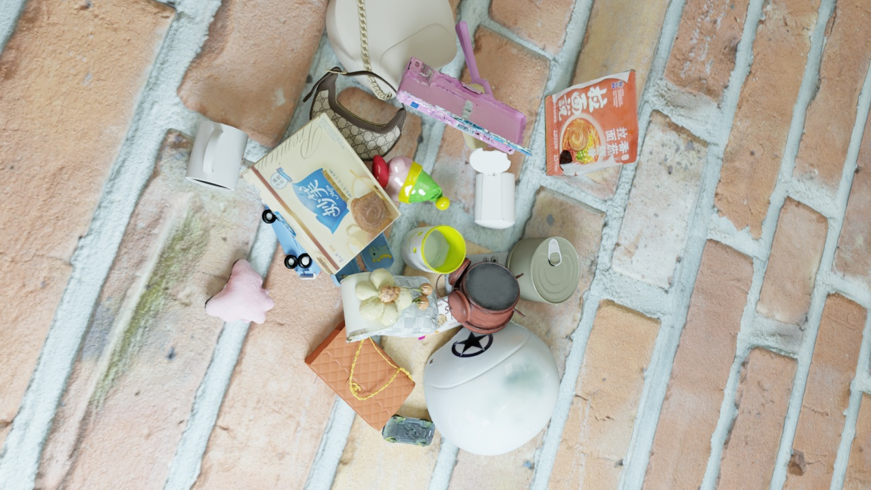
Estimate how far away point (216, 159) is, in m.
0.915
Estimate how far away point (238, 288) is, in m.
0.971
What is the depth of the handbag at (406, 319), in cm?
103.8
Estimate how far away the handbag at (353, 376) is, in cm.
107.4
